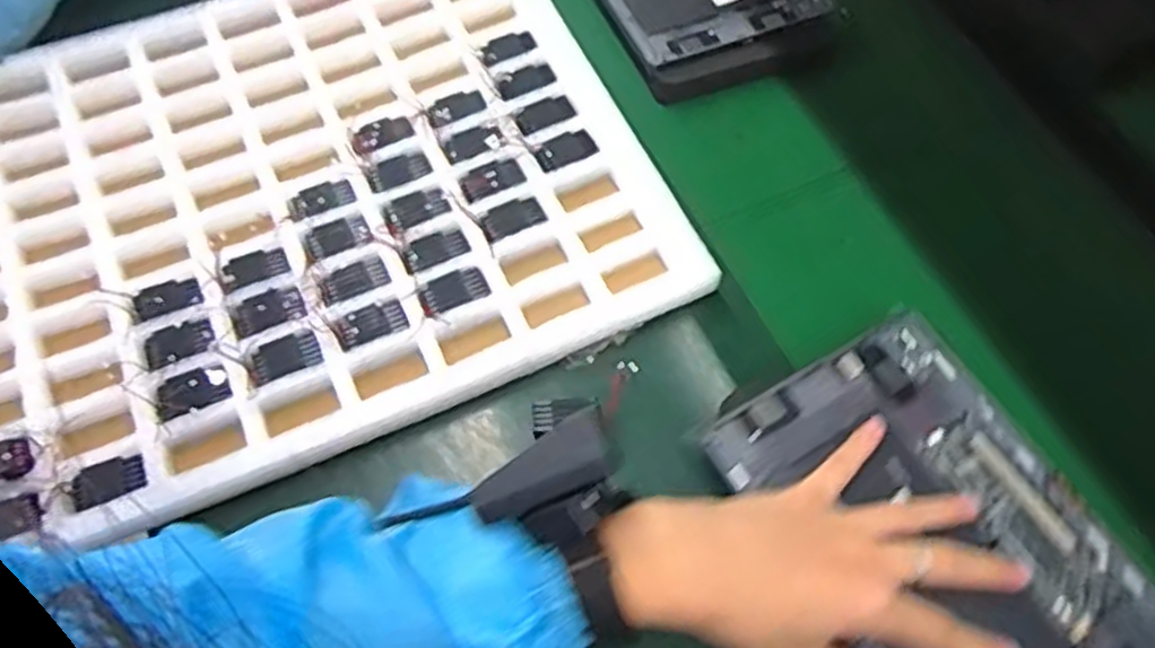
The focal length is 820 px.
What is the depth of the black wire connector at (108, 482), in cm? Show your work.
Edge pixels: (69, 494), (144, 468)
Actual span ≈ 4.4 cm
Apparent span = sqrt((144 - 69)^2 + (494 - 468)^2) = 79 px
Depth = focal length * actual span / apparent span = 820 * 4.4 / 79 = 45.7 cm
